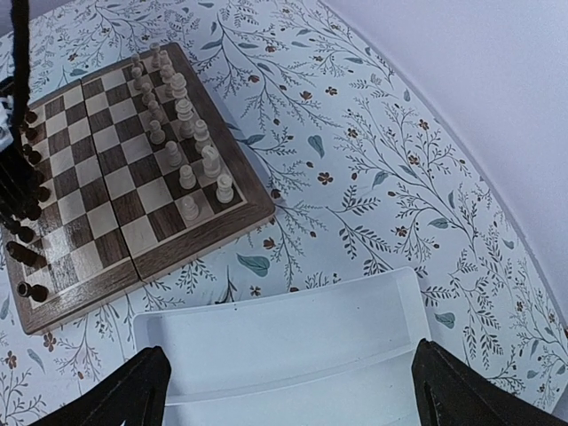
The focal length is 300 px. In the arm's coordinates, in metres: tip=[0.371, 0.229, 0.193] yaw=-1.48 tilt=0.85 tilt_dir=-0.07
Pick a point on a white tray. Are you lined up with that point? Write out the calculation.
White tray: at (322, 355)
Going straight down, the gripper lands at: (256, 344)
Gap right in the picture: about 0.063 m
Gap up in the picture: about -0.014 m
Picture right, in the arm's axes = (cos(yaw), sin(yaw)) = (cos(-1.48), sin(-1.48)) = (0.091, -0.996)
Picture up, in the arm's axes = (-sin(yaw), cos(yaw)) = (0.996, 0.091)
Move = gap right * picture right + gap up * picture up = 0.063 * (0.091, -0.996) + (-0.014) * (0.996, 0.091) = (-0.008, -0.064) m
Goal = tip + move = (0.371, 0.229) + (-0.008, -0.064) = (0.363, 0.165) m
Length of the move = sqrt((-0.008)^2 + (-0.064)^2) = 0.064 m
Lined up (within 0.02 m)? 0.064 >= 0.02, so no
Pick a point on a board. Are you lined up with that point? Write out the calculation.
Board: at (113, 231)
Going straight down, the gripper lands at: (256, 344)
Gap right in the picture: about -0.138 m
Gap up in the picture: about 0.096 m
Picture right, in the arm's axes = (cos(yaw), sin(yaw)) = (cos(-1.48), sin(-1.48)) = (0.091, -0.996)
Picture up, in the arm's axes = (-sin(yaw), cos(yaw)) = (0.996, 0.091)
Move = gap right * picture right + gap up * picture up = -0.138 * (0.091, -0.996) + 0.096 * (0.996, 0.091) = (0.083, 0.146) m
Goal = tip + move = (0.371, 0.229) + (0.083, 0.146) = (0.454, 0.375) m
Length of the move = sqrt(0.083^2 + 0.146^2) = 0.168 m
Lined up (within 0.02 m)? 0.168 >= 0.02, so no
